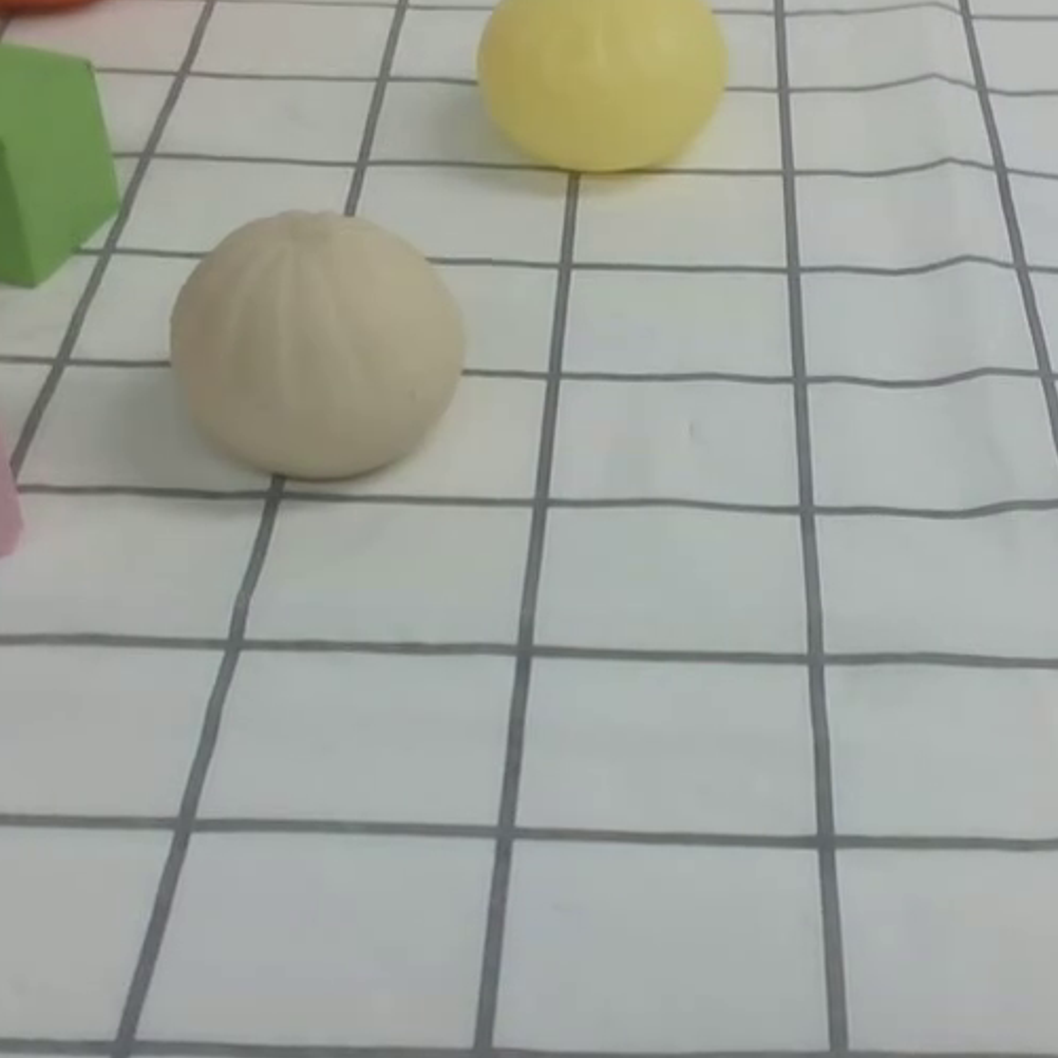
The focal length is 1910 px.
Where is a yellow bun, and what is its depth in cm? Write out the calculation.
Location: (598, 41)
Opposite edges: (478, 63), (725, 63)
Apparent size = 725 − 478 = 247 px
Actual size ≈ 5.4 cm
Distance = focal length × actual size ÷ apparent size = 1910 × 5.4 ÷ 247 = 41.8 cm
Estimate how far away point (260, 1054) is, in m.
0.259
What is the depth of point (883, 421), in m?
0.365
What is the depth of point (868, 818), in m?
0.290
